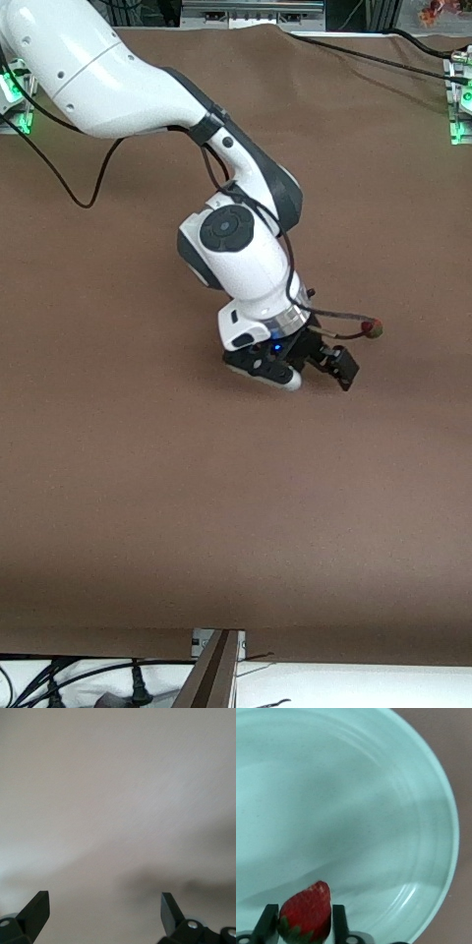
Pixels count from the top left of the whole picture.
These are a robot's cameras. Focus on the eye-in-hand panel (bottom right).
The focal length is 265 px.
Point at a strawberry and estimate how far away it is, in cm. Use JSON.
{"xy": [305, 916], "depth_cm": 14.0}
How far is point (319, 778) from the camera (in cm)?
14.6
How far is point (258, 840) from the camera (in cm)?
15.5
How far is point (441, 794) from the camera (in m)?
0.138
